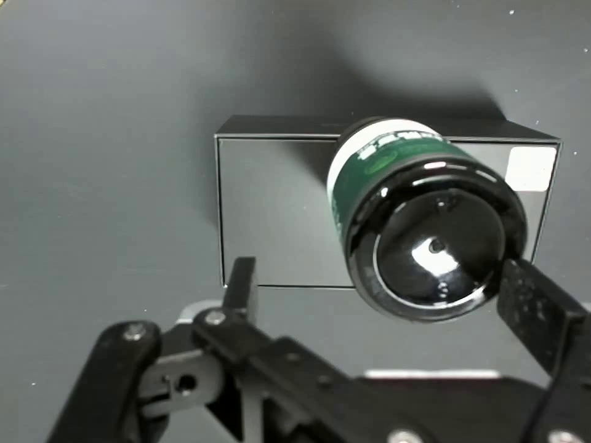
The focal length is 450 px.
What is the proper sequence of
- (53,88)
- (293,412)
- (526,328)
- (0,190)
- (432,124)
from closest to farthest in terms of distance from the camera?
(293,412)
(526,328)
(432,124)
(53,88)
(0,190)

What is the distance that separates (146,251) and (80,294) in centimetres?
7.3

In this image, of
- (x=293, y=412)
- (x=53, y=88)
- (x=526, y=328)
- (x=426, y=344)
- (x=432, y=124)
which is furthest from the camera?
(x=426, y=344)

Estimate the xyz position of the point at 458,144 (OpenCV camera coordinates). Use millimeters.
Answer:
(92, -44, 256)

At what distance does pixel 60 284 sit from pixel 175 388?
12.48 inches

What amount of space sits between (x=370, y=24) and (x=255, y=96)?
0.09 meters

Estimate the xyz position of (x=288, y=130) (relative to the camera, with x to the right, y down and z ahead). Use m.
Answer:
(-0.004, -0.055, 0.270)

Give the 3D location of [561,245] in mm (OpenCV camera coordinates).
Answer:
(214, 20, 363)

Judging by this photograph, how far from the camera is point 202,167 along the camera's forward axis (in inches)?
13.49

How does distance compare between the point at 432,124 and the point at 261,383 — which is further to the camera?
the point at 432,124

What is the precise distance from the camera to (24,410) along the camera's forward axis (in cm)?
43.0

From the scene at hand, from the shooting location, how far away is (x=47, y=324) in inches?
15.55

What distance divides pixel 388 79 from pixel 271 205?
129 millimetres

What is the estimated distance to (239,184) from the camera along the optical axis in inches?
10.46

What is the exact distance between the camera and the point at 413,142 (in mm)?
169

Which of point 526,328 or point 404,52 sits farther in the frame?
point 404,52

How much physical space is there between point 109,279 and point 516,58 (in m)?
0.35

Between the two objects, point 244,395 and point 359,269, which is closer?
point 244,395

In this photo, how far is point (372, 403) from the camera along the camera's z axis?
0.251ft

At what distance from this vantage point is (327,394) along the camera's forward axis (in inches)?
3.22

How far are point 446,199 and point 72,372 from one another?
1.299 feet

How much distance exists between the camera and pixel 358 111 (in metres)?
0.33

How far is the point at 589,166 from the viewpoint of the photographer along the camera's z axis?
1.112ft
